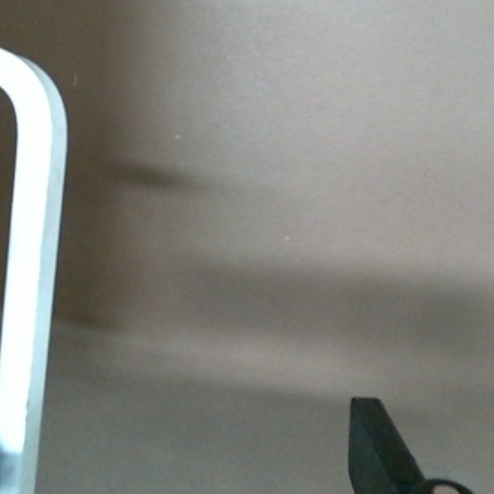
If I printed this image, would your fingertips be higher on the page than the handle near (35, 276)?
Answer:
no
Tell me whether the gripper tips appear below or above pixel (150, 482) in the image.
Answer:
above
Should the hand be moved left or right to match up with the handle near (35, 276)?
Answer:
left
